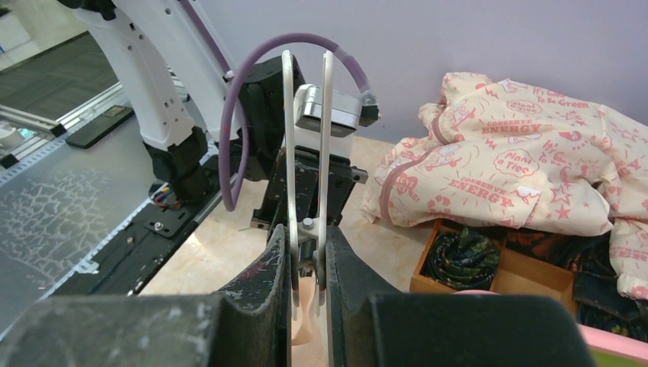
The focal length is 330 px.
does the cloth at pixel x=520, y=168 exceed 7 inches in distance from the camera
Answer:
Yes
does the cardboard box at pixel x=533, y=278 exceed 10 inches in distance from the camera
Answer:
Yes
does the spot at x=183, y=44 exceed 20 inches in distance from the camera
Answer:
No
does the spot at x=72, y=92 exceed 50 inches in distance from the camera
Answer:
Yes
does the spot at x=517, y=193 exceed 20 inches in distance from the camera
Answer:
No
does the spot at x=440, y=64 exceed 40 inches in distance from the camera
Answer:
No
